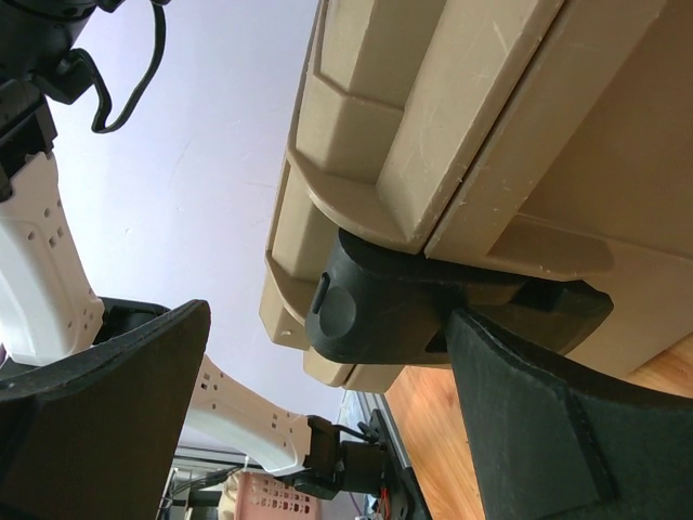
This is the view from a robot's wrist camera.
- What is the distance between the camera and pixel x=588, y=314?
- Around 6.3 in.
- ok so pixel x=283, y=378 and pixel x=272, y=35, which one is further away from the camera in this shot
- Pixel x=283, y=378.
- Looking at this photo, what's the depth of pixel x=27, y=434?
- Around 2.6 in.
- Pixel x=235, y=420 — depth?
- Around 17.1 in.
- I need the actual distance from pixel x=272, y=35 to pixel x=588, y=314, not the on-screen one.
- Around 28.1 in.
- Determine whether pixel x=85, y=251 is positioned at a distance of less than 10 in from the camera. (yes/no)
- No.
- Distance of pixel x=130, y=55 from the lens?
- Around 27.4 in.
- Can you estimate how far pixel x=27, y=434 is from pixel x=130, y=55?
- Around 31.0 in.
